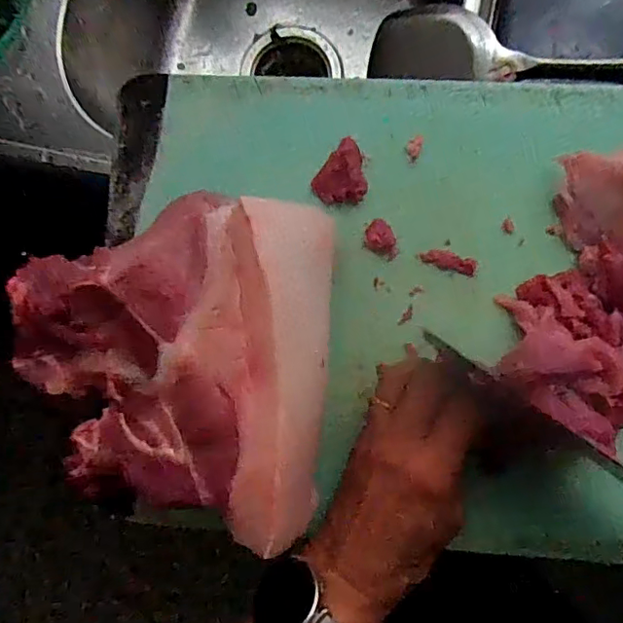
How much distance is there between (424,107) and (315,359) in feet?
0.61

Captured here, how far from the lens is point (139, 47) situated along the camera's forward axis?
54.7cm

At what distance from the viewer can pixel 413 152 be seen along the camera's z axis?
1.165 ft

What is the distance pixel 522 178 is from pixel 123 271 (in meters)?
0.25

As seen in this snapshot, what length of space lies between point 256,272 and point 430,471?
13.6 cm

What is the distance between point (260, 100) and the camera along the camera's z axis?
0.37 m

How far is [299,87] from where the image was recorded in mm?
361

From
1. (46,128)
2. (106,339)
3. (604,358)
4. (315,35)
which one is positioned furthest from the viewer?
(315,35)

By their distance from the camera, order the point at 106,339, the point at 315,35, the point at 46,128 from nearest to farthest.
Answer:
the point at 106,339, the point at 46,128, the point at 315,35

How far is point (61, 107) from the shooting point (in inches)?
16.61

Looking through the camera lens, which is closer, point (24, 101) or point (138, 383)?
point (138, 383)

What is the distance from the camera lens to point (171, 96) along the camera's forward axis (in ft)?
1.21

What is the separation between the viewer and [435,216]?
357 mm

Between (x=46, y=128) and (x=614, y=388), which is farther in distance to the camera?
(x=46, y=128)

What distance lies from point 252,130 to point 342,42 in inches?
11.14

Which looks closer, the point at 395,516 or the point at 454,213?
the point at 395,516

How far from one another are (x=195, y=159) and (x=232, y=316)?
0.15m

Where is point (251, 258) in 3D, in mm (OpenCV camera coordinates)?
(-30, -26, 270)

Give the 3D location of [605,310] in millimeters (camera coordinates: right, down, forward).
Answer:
(178, -1, 329)

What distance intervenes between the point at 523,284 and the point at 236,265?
0.19m

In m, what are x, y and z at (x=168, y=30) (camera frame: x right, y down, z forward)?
(-0.153, -0.301, 0.585)

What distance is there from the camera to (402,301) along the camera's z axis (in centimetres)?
36.0

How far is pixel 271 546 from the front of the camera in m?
0.25
